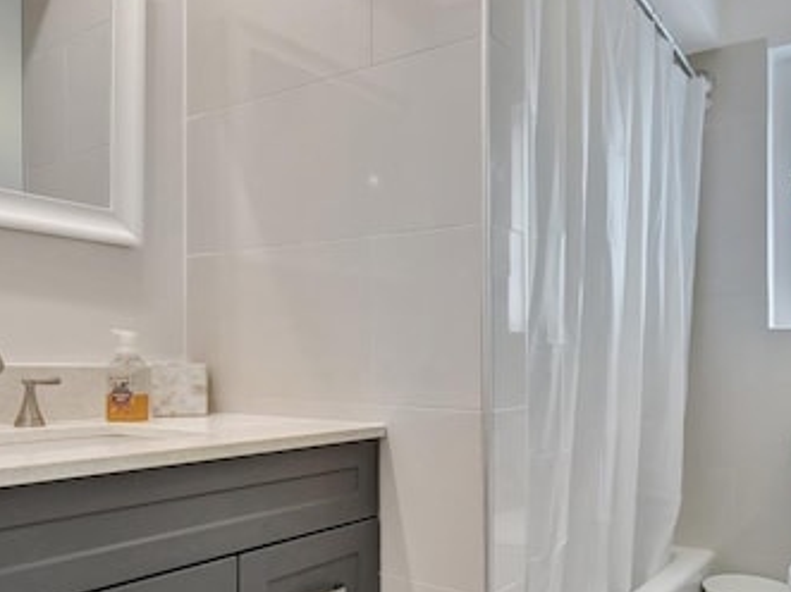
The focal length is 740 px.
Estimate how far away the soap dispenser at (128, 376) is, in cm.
140.9
